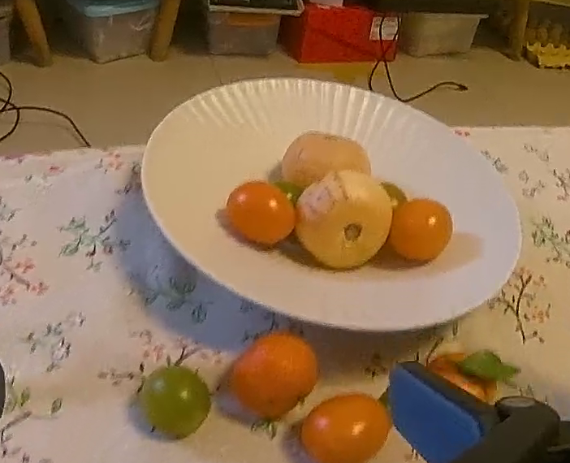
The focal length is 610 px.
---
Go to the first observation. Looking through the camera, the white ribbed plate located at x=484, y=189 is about 0.353 m away.
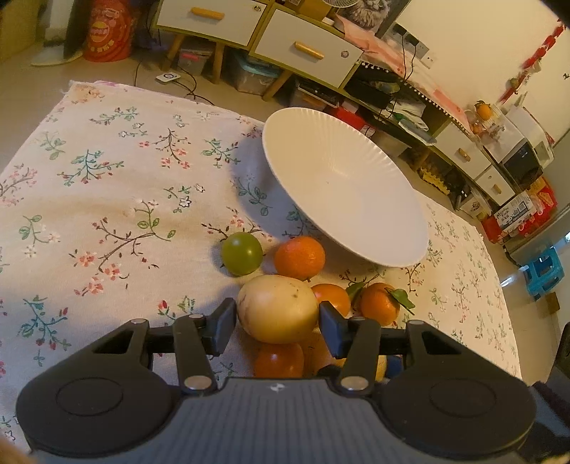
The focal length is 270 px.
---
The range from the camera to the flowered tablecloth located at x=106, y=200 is 0.164 m.
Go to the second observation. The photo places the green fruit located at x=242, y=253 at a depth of 0.175 m.
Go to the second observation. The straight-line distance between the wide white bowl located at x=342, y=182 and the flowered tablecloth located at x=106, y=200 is 0.245 m.
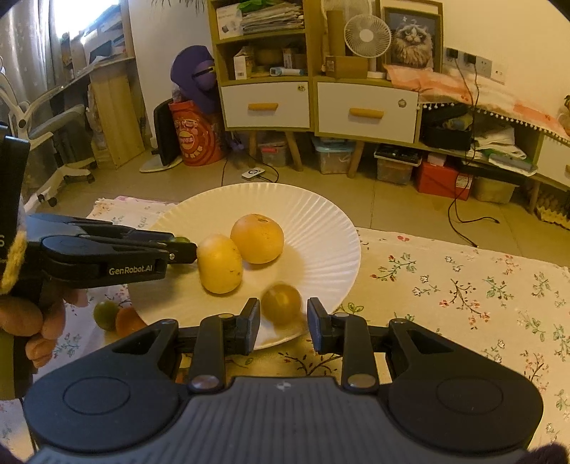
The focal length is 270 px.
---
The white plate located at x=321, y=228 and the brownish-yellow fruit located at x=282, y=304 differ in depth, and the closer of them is the brownish-yellow fruit.
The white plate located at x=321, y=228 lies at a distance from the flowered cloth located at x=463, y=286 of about 0.159 m.
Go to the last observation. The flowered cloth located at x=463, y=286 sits 0.217 m from the camera.
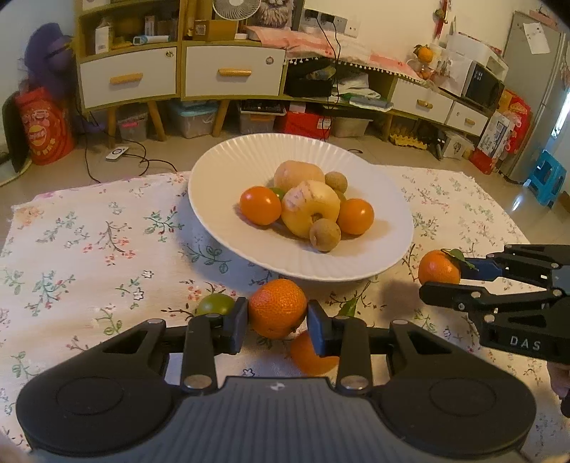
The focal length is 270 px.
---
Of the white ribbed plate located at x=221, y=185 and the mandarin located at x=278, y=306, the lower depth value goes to the mandarin.
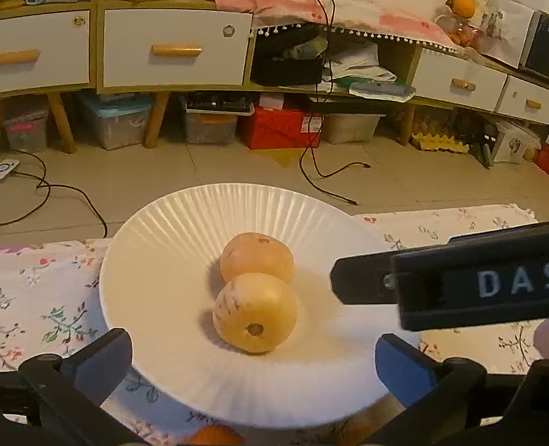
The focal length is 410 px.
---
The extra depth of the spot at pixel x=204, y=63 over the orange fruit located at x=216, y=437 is 0.781 m.
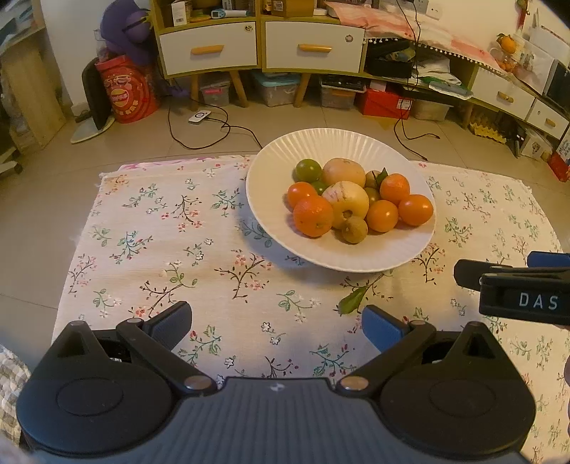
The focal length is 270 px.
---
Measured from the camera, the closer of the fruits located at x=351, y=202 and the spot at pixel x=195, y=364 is the spot at pixel x=195, y=364.
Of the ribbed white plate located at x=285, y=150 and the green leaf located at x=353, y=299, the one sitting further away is the ribbed white plate.
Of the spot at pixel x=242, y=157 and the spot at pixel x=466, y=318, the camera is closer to the spot at pixel x=466, y=318.
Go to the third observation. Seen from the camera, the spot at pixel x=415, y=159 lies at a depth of 0.883 m.
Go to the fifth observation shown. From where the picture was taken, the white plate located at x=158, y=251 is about 0.274 m away.
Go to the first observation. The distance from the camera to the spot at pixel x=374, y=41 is 1.229 m.
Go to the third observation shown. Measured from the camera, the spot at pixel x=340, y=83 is 0.786 m away.
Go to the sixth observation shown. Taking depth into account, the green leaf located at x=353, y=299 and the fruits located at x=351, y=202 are 0.094 m apart.
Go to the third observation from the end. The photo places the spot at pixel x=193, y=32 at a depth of 0.688 m.
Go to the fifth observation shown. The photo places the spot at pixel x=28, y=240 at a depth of 0.719 m.
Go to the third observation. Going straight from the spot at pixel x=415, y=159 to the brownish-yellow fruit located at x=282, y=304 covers 0.969 m.
